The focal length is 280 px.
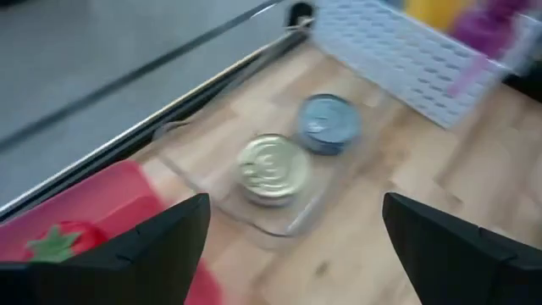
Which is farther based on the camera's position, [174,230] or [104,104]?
[104,104]

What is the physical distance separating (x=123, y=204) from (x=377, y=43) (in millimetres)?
422

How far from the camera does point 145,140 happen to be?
372mm

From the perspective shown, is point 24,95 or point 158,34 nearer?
point 24,95

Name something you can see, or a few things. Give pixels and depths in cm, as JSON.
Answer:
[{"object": "strawberry", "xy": [52, 244], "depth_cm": 24.5}]

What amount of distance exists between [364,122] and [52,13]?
7.929 ft

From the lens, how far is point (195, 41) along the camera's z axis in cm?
184.1

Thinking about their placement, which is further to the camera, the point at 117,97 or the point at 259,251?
the point at 117,97

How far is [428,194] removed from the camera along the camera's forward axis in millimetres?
364

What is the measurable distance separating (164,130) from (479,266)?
38.8 cm

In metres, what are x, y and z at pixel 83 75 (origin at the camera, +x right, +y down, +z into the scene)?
(-1.134, -0.472, 1.619)

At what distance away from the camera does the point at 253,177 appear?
31.4cm

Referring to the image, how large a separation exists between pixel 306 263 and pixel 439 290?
249 millimetres

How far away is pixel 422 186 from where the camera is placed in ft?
1.213

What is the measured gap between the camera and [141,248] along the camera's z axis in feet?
0.204

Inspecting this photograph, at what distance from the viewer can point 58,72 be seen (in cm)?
161.7

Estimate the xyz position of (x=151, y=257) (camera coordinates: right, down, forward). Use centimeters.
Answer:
(-2.9, 2.4, 6.4)

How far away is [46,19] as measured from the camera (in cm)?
185.4
